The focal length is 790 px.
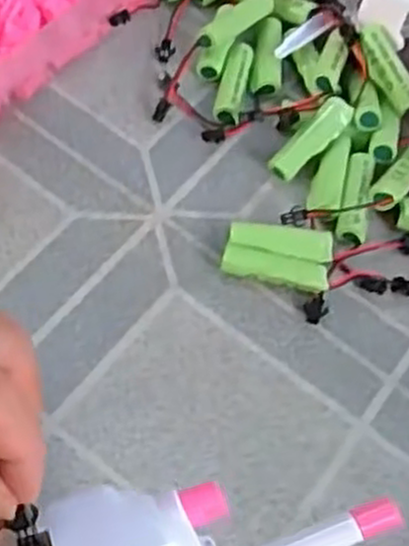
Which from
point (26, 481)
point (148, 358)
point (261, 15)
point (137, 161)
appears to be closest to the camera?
point (26, 481)

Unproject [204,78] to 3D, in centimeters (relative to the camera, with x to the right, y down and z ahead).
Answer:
(-0.1, -11.0, 45.1)

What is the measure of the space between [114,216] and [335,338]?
0.408 feet

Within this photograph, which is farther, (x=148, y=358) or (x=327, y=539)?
(x=148, y=358)

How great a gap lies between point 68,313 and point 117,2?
18.5 cm

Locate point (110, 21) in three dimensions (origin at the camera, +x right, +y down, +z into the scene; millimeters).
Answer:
(-53, -141, 441)

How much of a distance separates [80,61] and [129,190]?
8.8cm

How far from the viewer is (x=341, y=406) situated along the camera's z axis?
0.37 meters

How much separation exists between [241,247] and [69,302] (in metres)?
0.09

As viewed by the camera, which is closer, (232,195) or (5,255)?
(5,255)

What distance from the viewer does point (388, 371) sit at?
0.38m

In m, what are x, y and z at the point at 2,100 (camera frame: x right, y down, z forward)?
(-0.104, -0.089, 0.397)

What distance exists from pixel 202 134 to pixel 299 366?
13.9cm

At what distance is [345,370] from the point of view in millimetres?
379

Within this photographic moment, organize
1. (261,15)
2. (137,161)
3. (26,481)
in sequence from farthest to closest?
(261,15)
(137,161)
(26,481)

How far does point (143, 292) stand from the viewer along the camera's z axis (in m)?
0.38

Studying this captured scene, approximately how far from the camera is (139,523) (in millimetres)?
251

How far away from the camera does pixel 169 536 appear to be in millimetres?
248

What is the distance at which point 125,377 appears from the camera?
1.162 ft

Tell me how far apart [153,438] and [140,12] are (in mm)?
253

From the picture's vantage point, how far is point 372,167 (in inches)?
16.71

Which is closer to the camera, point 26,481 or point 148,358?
point 26,481

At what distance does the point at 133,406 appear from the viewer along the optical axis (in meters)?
0.35
